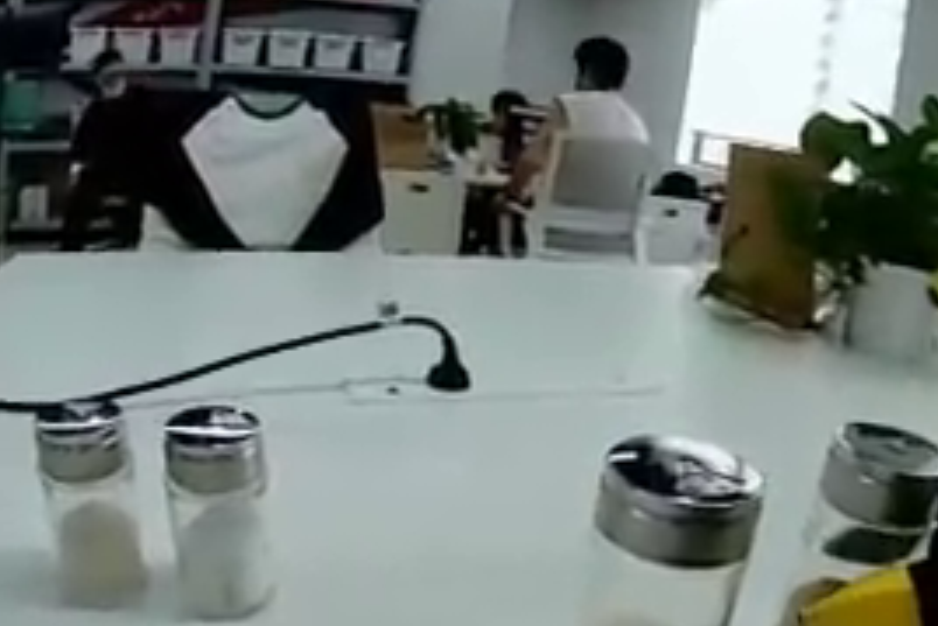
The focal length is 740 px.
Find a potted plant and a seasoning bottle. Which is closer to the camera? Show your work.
Potted plant: pixel (922, 208), depth: about 86.1 cm
Seasoning bottle: pixel (680, 505), depth: about 21.2 cm
Comparison: 21.2 < 86.1
Answer: seasoning bottle
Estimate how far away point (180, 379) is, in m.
0.493
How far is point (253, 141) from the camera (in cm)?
118.4
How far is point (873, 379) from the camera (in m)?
0.832
